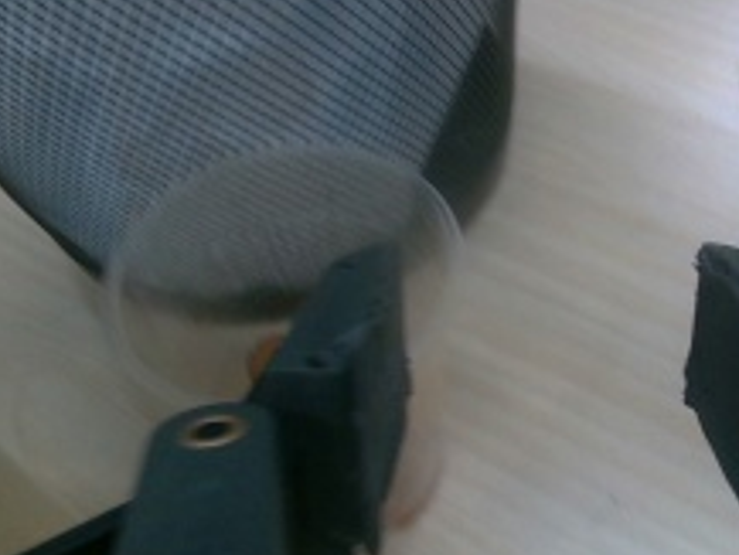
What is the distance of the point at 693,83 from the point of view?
29.9cm

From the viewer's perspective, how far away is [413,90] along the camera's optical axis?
214 millimetres

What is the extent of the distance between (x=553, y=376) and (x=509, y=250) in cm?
5.3

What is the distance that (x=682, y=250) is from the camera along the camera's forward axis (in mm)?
253

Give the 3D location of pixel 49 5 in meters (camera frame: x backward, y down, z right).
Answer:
(-0.164, -0.057, -0.066)

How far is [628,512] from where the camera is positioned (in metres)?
0.205

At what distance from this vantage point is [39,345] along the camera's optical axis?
0.962 feet

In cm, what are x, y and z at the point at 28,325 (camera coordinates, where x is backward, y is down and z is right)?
(-30.0, 1.7, -12.6)

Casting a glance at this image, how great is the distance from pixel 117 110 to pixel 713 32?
264 millimetres

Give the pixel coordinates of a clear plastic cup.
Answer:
(277, 223)

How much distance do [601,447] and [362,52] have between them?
134 millimetres

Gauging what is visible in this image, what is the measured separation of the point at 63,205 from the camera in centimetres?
22.9

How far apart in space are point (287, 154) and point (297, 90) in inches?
0.83

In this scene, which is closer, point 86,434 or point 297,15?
point 297,15

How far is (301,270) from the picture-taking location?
0.244 m

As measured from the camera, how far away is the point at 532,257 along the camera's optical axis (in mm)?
262

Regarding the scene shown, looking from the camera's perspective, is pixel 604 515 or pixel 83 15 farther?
pixel 604 515
